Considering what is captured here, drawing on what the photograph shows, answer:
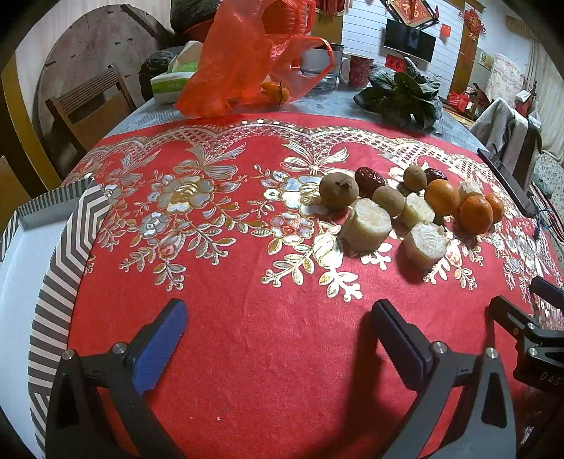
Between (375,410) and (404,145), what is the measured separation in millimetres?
278

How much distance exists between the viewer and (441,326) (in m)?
0.101

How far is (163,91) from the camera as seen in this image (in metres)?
0.320

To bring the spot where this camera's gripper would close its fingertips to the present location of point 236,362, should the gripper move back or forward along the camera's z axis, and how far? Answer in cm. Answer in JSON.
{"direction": "back", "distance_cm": 3.4}

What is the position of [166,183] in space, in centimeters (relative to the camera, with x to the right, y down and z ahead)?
(-10.6, -5.0, 17.9)

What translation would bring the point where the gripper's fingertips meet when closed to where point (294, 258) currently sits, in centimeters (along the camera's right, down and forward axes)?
(0.9, -2.2, 0.2)

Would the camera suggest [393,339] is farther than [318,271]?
No

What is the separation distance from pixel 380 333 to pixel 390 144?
22.8cm

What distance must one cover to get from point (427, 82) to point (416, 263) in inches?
13.70

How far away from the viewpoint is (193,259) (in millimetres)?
132

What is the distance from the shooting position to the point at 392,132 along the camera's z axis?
250mm

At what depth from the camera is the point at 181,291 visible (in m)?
0.119

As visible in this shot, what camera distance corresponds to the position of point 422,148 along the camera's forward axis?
230 mm

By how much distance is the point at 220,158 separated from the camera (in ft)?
0.653

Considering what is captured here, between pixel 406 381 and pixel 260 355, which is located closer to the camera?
pixel 406 381

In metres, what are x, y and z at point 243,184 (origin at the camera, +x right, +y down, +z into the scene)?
(-0.030, -0.044, 0.174)

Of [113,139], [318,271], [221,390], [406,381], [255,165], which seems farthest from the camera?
[113,139]

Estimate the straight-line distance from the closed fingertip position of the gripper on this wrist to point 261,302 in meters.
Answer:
0.017

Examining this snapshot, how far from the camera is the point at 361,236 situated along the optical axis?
0.417 ft

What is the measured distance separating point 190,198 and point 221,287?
0.085 meters

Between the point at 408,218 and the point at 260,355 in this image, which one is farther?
the point at 408,218

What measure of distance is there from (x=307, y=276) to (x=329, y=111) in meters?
0.288

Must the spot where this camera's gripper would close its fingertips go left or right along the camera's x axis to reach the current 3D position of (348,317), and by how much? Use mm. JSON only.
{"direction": "right", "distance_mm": 38}

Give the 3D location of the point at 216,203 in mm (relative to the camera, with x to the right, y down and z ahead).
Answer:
(-49, -26, 161)

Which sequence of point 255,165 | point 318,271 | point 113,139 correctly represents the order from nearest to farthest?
point 318,271 < point 255,165 < point 113,139

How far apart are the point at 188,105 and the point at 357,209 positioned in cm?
27.0

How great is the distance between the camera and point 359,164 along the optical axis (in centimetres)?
19.4
